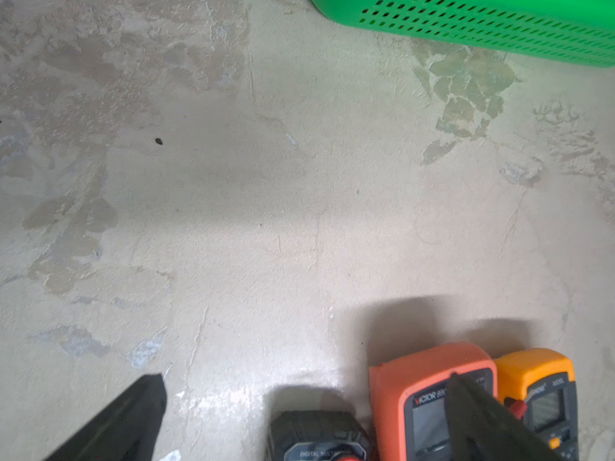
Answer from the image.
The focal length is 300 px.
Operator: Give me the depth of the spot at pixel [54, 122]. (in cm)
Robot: around 16.9cm
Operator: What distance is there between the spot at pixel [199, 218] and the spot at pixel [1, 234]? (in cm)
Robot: around 10.4cm
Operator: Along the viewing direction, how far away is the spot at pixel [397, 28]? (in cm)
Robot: around 20.0cm
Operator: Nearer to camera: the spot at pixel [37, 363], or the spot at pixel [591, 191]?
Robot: the spot at pixel [37, 363]
